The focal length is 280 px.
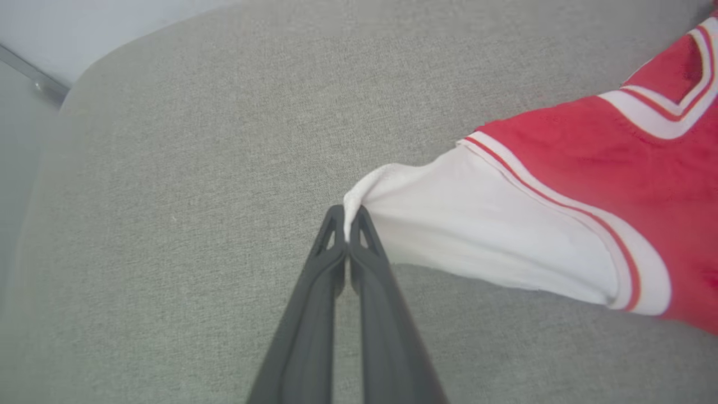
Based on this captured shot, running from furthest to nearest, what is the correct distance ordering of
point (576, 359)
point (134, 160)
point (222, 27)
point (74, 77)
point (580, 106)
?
point (74, 77), point (222, 27), point (134, 160), point (580, 106), point (576, 359)

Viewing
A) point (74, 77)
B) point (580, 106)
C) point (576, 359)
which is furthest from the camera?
point (74, 77)

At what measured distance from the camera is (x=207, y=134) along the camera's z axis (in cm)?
22.6

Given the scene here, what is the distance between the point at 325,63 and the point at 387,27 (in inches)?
2.52

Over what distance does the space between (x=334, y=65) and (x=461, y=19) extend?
0.115 m

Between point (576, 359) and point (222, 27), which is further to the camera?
point (222, 27)

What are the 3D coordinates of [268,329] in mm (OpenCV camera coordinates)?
(-54, 82, 166)

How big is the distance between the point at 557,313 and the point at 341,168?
155 millimetres

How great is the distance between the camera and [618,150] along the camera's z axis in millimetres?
158

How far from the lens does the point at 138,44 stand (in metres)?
0.318

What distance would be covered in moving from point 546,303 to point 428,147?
4.55 inches

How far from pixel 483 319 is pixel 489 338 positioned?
1.0cm

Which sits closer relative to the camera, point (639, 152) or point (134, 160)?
point (639, 152)

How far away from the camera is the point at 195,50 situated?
10.99 inches

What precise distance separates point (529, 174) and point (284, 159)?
0.525ft

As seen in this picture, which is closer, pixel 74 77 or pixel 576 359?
pixel 576 359

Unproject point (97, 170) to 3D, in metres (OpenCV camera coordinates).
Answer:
(-0.236, -0.021, 0.240)

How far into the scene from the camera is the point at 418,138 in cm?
19.1

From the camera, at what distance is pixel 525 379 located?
0.142m

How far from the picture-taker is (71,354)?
0.184 m

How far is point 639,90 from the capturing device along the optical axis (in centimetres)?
16.9

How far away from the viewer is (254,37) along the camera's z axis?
26.8cm

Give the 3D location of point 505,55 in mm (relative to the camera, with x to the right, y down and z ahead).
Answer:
(113, -106, 206)
